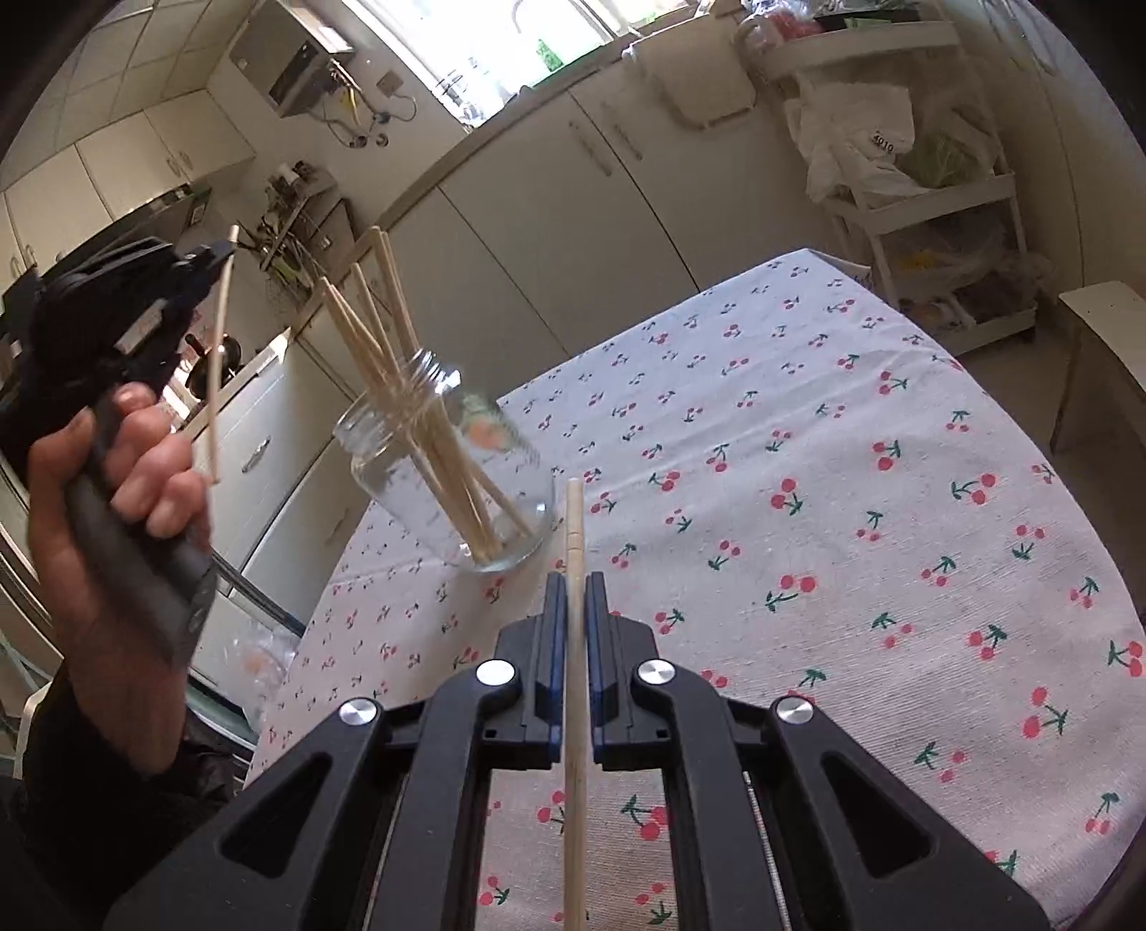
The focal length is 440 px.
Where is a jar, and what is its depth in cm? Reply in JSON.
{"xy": [376, 437], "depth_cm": 19.3}
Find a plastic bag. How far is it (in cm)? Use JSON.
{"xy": [260, 651], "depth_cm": 64.2}
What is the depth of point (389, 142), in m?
1.146
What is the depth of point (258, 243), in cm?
133.6
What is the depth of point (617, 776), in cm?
12.4
